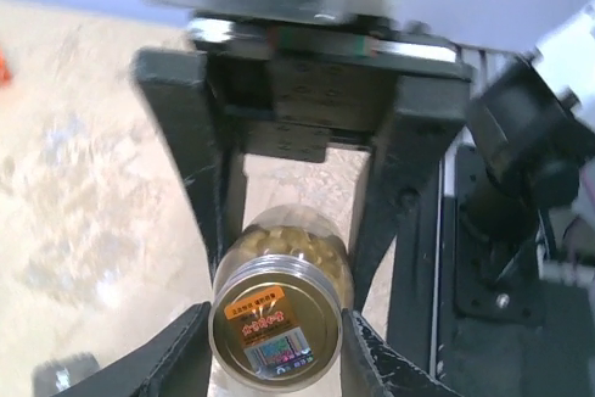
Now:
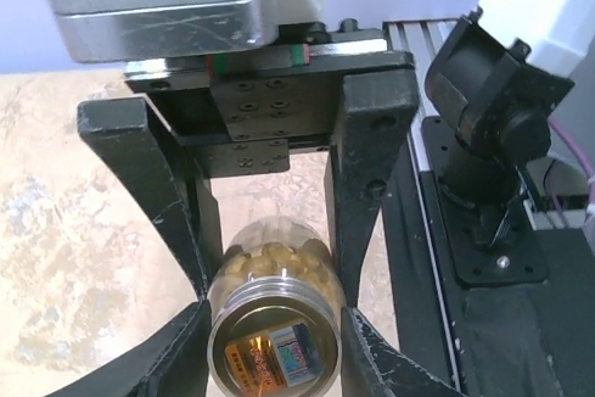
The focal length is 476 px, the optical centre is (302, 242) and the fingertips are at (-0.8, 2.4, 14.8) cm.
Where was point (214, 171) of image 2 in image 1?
[251, 147]
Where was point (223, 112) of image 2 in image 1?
[275, 89]
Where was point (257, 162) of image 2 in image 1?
[295, 147]
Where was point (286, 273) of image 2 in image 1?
[303, 257]
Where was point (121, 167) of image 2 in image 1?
[165, 119]
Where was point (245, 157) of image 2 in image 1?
[285, 139]
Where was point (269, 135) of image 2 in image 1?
[314, 122]
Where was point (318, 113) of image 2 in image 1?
[366, 111]
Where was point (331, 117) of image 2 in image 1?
[377, 118]
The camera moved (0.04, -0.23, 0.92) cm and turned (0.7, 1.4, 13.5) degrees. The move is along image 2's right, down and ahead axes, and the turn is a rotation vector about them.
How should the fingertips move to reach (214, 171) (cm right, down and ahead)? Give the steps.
Same point in image 1: (251, 147)
Lens distortion: small
Without the rotation = (251, 147) rotated by (-0.7, -1.4, -13.5) degrees = (219, 169)
Shift in x = 219 − 214 = 5 px, too small to triangulate
Estimated depth ≈ 22.0 cm
Right of the camera = (x − centre x) × depth ÷ focal length = (214 − 302) × 22.0 ÷ 476 = -4.1 cm
Down from the camera = (y − centre y) × depth ÷ focal length = (171 − 242) × 22.0 ÷ 476 = -3.3 cm
Offset = (right, down, depth) − fingertips = (-4.1, -3.3, 22.0) − (-0.8, 2.4, 14.8) = (-3.3, -5.7, 7.2) cm
Would closing now pinch that exact spot? no
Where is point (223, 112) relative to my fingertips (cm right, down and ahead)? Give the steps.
Same point in image 1: (275, 89)
Lens distortion: small
Without the rotation = (275, 89) rotated by (-0.7, -1.4, -13.5) degrees = (229, 107)
Shift in x = 229 − 223 = 6 px, too small to triangulate
Estimated depth ≈ 15.6 cm
Right of the camera = (x − centre x) × depth ÷ focal length = (223 − 302) × 15.6 ÷ 476 = -2.6 cm
Down from the camera = (y − centre y) × depth ÷ focal length = (112 − 242) × 15.6 ÷ 476 = -4.3 cm
Offset = (right, down, depth) − fingertips = (-2.6, -4.3, 15.6) − (-0.8, 2.4, 14.8) = (-1.8, -6.7, 0.8) cm
Would closing now pinch that exact spot? no
